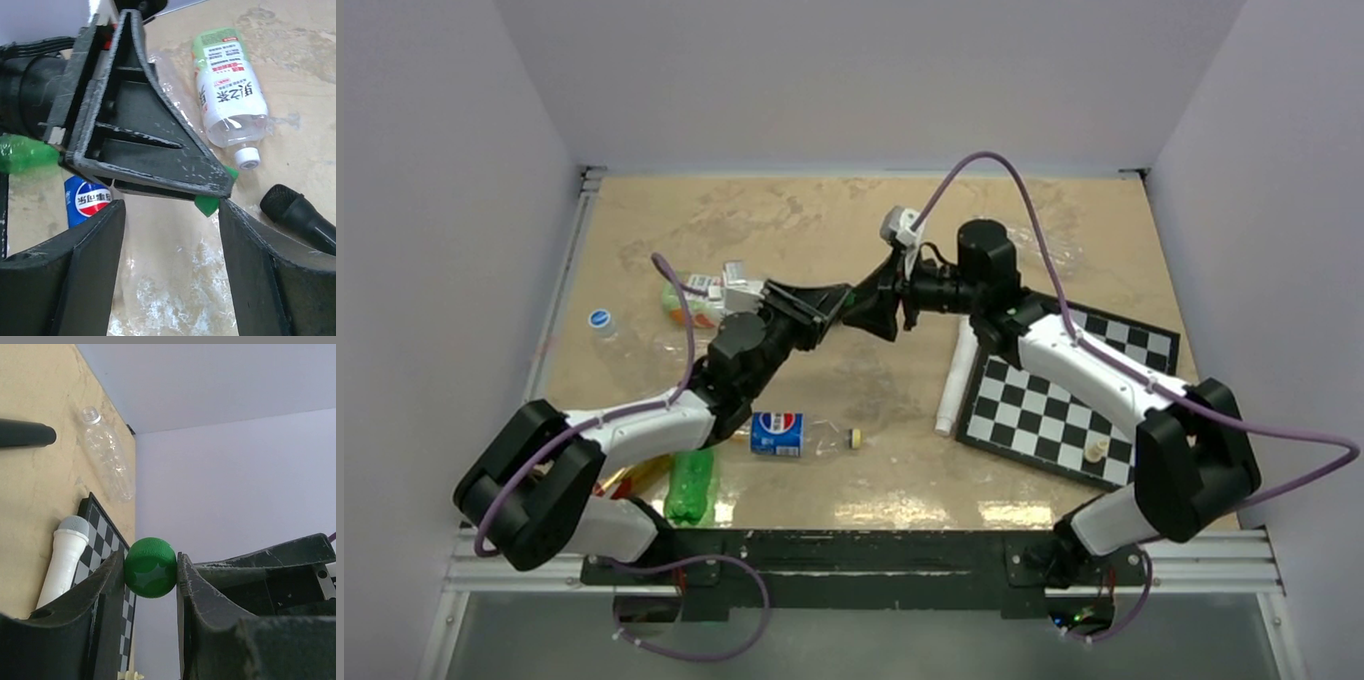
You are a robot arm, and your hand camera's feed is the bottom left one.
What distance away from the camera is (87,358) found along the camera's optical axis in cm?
55.4

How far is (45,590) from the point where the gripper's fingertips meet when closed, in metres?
0.251

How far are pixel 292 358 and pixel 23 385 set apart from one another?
1.794 ft

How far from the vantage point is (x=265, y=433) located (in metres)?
0.803

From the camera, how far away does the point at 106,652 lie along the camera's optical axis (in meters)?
0.085

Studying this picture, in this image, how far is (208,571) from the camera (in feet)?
0.531

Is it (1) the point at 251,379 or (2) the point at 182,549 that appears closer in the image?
(1) the point at 251,379

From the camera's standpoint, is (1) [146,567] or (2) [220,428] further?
(2) [220,428]

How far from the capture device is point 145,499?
2.695 feet

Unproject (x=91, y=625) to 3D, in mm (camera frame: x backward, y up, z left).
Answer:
(-69, -29, 20)

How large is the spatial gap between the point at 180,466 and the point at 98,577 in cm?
74.6

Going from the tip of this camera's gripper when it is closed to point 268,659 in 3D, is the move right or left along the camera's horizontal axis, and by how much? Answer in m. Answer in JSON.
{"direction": "right", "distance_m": 0.021}

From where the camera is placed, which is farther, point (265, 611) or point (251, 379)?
point (251, 379)

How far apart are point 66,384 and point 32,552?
0.288 meters

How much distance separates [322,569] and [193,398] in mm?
619

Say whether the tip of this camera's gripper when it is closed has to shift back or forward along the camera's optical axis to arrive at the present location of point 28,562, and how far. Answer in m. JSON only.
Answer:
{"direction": "forward", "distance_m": 0.189}

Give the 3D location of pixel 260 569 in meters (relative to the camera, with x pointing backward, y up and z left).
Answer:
(-0.179, -0.037, -0.061)

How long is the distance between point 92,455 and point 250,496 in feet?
1.492

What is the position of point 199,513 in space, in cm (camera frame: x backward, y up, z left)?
(-78.2, -0.3, -8.9)

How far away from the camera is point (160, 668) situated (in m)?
0.697

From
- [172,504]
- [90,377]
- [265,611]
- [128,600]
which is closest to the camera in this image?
[265,611]

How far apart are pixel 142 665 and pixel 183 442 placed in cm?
64.6

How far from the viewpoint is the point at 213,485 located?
795mm

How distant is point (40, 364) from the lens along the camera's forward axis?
0.388 metres

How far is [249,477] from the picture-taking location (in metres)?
0.780

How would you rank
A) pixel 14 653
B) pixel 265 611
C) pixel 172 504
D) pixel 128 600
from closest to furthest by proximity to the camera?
pixel 14 653 < pixel 265 611 < pixel 128 600 < pixel 172 504

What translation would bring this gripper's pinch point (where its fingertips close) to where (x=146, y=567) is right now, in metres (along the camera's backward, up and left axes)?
(0.016, -0.001, 0.000)
